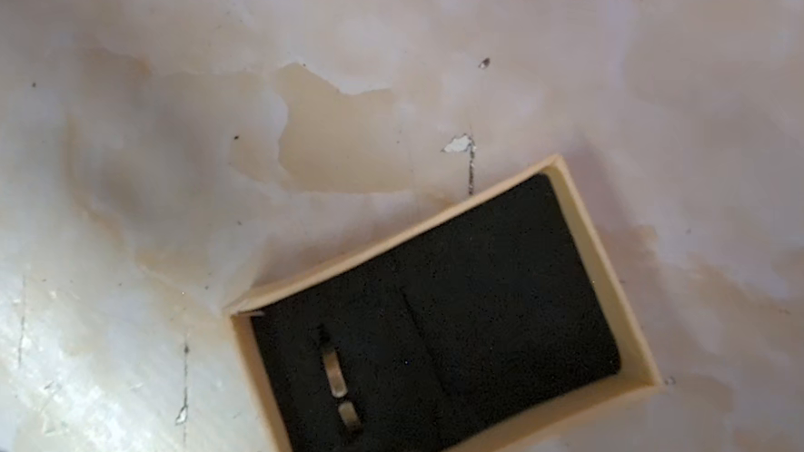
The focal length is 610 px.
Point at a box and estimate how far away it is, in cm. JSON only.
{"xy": [451, 341], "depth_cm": 13.3}
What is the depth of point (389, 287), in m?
0.135
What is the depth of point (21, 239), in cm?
15.6
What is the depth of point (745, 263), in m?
0.149
